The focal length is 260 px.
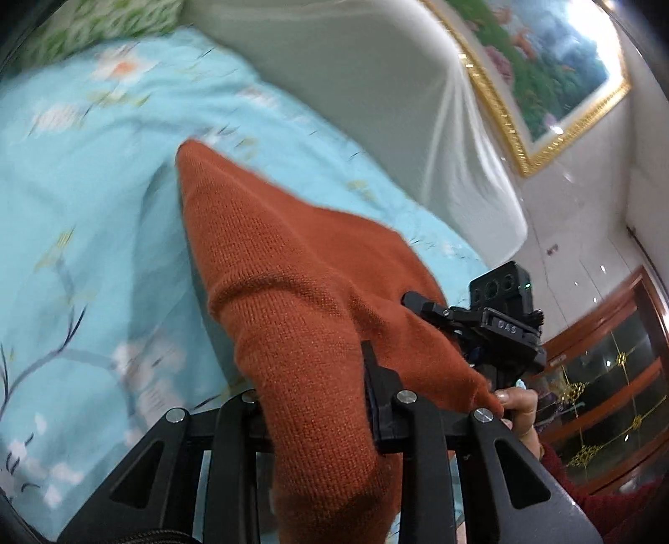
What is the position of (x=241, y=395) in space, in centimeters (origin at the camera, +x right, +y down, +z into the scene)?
(-3.0, 3.9, 7.8)

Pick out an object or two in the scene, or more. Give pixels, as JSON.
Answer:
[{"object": "bedsheet", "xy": [84, 175]}]

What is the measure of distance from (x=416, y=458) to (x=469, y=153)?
0.74 metres

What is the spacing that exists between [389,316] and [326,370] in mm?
84

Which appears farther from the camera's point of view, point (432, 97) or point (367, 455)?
point (432, 97)

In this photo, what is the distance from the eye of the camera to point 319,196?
0.33 metres

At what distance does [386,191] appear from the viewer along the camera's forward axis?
522 mm

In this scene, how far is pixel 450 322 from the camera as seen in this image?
0.19 meters

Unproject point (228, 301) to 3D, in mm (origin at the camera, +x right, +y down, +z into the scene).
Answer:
(-36, 8, 88)

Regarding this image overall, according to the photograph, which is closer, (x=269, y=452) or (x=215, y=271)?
(x=269, y=452)

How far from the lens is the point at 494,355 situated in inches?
7.55

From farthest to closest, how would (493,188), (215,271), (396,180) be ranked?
(493,188) → (396,180) → (215,271)

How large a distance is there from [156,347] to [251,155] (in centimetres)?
23.9

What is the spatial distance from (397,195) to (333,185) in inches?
9.92

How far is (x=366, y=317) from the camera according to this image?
137 mm

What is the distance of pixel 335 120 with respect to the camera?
1.493 ft

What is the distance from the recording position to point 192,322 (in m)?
0.14

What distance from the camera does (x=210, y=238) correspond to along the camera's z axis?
0.329 feet
